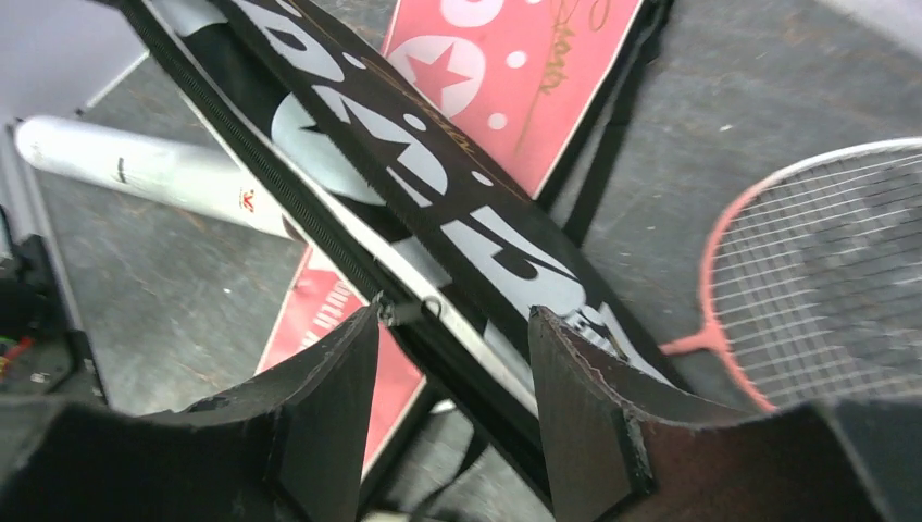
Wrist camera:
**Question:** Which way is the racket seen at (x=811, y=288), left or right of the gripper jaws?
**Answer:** I'm going with right.

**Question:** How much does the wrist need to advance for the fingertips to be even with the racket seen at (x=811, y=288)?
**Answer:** Approx. 9.6cm.

